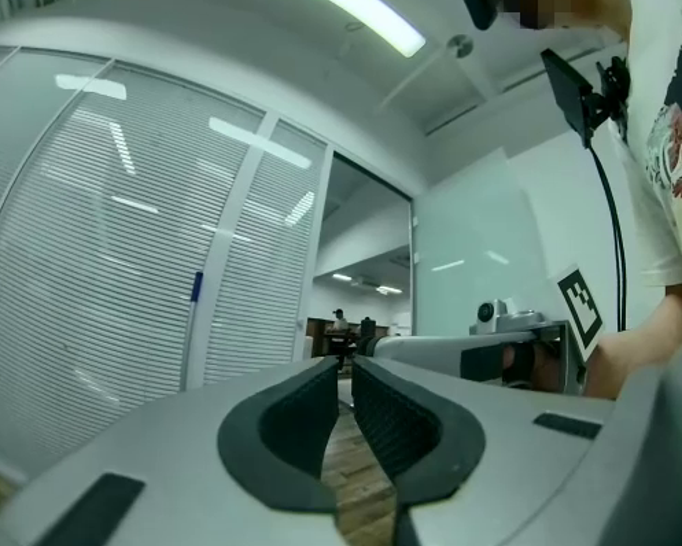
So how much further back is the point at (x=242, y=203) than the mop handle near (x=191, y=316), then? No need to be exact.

193 mm

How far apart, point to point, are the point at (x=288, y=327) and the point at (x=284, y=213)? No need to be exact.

612 mm

